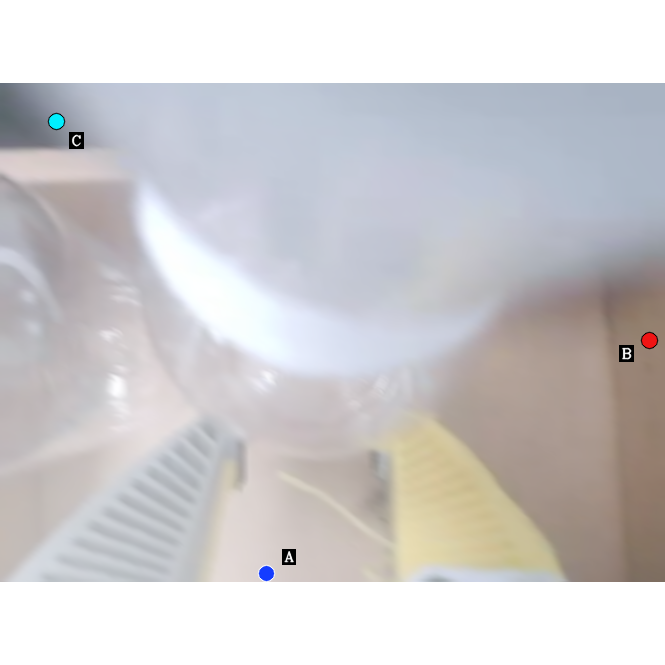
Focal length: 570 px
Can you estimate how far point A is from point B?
11.0 cm
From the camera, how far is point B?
13.9 cm
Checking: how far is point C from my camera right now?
15.3 cm
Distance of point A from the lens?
14.7 cm
